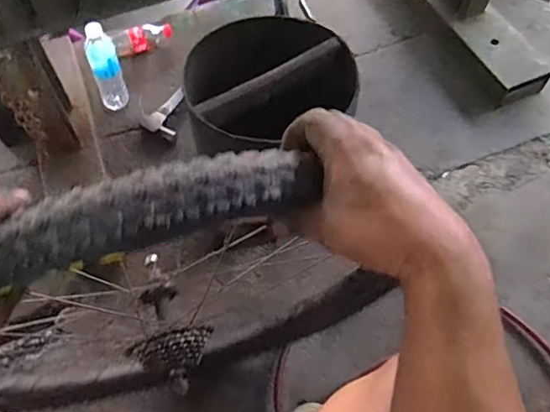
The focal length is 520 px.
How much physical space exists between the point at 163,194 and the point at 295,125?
121mm

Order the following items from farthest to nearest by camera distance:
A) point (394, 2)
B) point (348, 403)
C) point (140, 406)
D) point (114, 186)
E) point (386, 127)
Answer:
1. point (394, 2)
2. point (386, 127)
3. point (140, 406)
4. point (348, 403)
5. point (114, 186)

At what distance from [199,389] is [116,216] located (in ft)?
2.153

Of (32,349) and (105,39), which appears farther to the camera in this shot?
(105,39)

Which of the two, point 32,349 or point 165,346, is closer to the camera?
point 165,346

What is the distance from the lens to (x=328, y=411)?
49.3 centimetres

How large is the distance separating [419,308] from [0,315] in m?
0.284

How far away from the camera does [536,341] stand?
936 mm

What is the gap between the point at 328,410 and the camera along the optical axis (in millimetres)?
495

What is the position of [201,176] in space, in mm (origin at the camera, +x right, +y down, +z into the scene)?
(-49, -20, 342)

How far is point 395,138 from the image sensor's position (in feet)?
3.812

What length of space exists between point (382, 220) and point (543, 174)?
920mm

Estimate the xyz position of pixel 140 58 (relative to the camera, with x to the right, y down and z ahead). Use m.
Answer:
(-0.335, -0.368, 1.274)

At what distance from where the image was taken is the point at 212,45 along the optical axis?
36.03 inches

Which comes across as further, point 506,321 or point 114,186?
point 506,321

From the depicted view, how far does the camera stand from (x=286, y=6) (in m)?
1.188

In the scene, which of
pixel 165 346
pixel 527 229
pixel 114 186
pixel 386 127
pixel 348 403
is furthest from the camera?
pixel 386 127

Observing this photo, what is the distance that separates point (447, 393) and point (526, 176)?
912mm

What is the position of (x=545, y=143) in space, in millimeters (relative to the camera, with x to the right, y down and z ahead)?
(579, -133, 1154)

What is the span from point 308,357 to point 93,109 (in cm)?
72.2

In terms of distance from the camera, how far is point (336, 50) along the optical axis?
89.3 centimetres

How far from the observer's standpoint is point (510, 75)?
3.857ft

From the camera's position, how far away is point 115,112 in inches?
47.12
